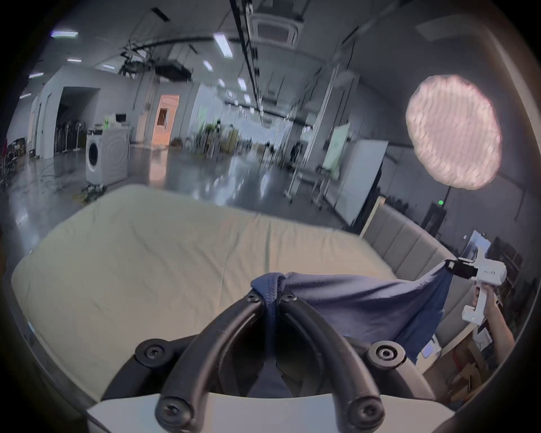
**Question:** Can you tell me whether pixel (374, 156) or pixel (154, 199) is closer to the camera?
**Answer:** pixel (154, 199)

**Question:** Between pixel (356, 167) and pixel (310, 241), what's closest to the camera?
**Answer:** pixel (310, 241)

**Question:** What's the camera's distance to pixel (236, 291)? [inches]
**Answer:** 19.3

